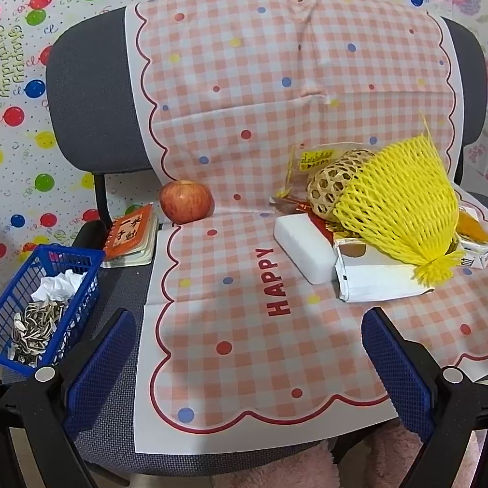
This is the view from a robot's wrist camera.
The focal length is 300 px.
* **the white foam block at <299, 238> physical width (inches):** 2
* **the apple at <186, 201> physical width (inches):** 3
* **distance camera to the small orange booklet at <127, 231> (inches):** 16
* **3D distance between the white foam block at <299, 238> and the small orange booklet at <127, 231> (inches):** 10
